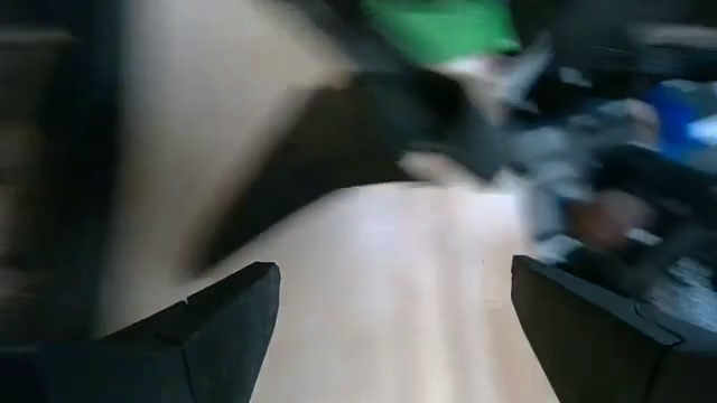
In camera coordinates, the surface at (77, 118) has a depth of 0.110m.
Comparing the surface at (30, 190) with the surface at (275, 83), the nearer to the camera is the surface at (30, 190).
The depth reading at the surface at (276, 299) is 0.100m.
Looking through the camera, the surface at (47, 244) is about 0.096m away.
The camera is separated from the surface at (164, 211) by 0.122m.
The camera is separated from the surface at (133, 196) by 0.116m.
